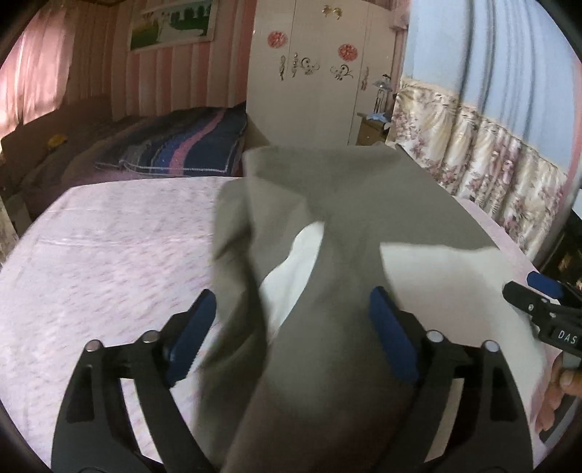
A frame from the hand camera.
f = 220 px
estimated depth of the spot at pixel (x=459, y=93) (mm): 297
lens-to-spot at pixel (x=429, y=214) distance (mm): 197
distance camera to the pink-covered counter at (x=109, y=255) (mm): 203
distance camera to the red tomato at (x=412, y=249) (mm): not in this picture
